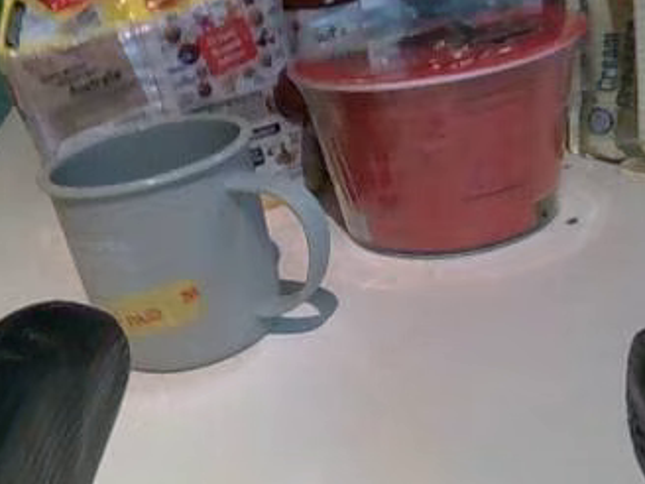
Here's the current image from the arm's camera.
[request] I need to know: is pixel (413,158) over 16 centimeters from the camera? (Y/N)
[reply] Y
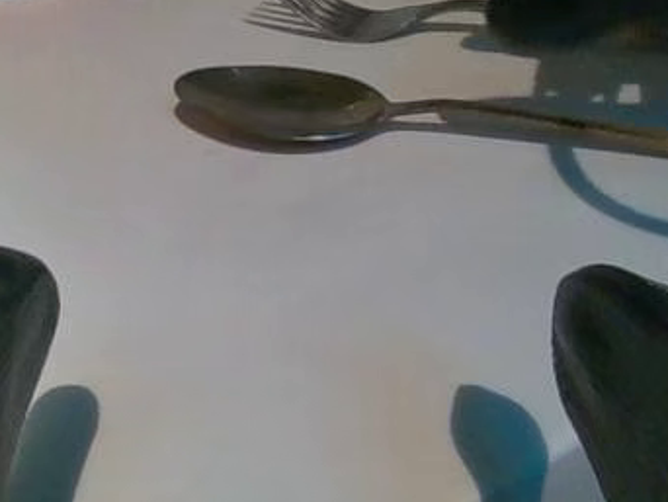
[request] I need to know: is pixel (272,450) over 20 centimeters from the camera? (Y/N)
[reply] N
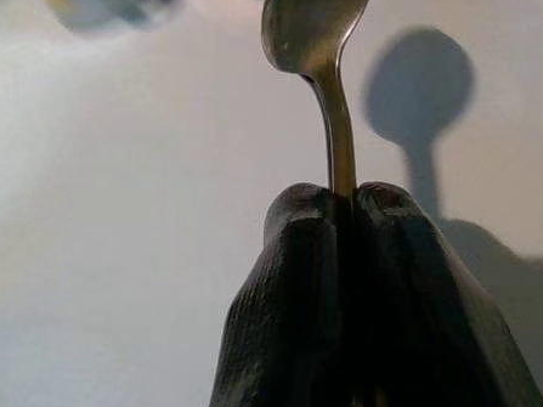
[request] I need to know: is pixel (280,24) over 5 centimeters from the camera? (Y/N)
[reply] Y
